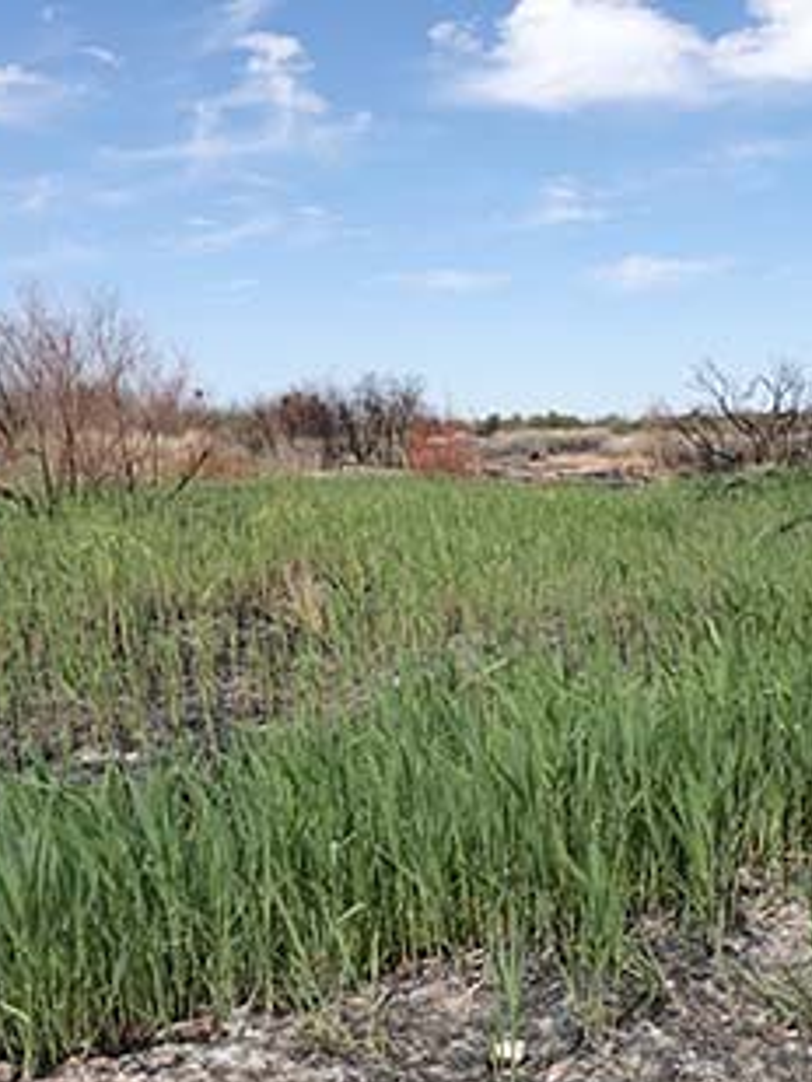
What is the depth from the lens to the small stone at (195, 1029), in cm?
239.3
